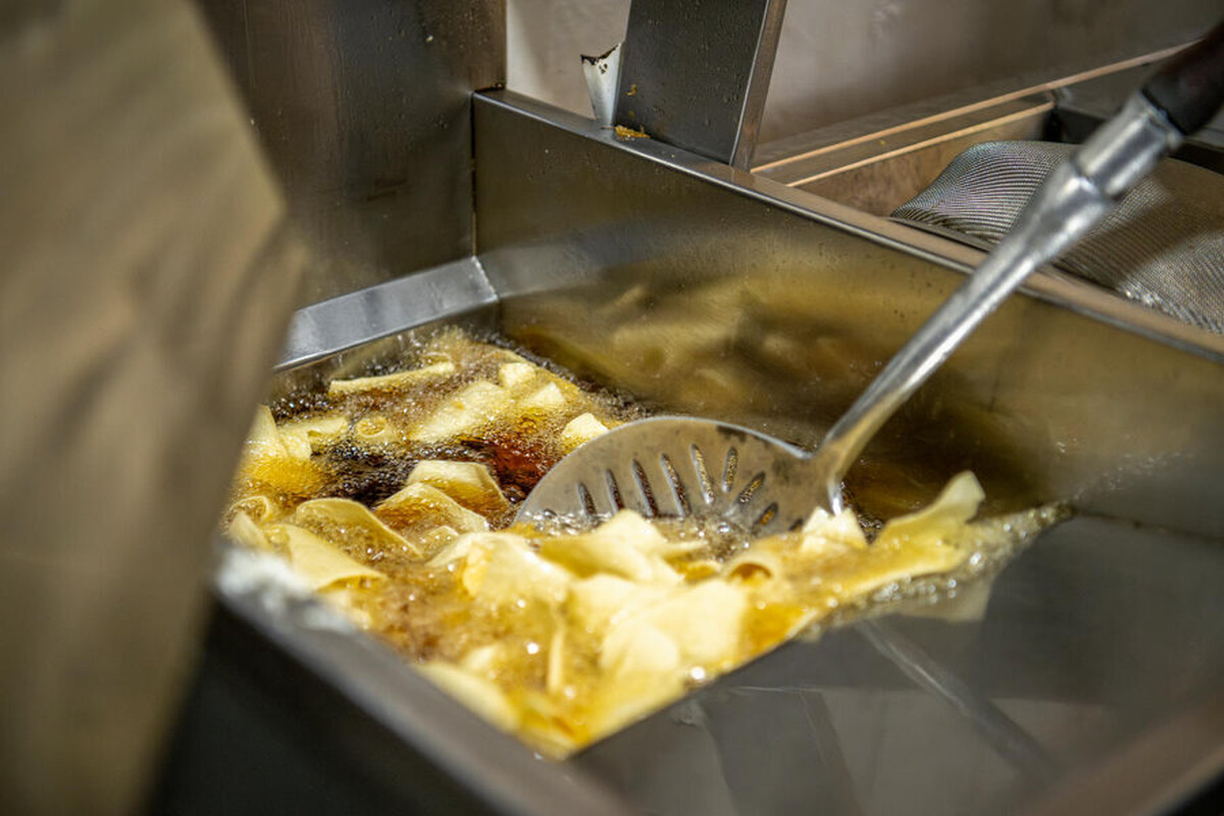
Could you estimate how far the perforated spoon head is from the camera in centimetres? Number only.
71.0

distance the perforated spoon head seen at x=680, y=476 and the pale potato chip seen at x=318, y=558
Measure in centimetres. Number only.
16.4

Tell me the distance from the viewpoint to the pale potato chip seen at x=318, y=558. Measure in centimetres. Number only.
63.9

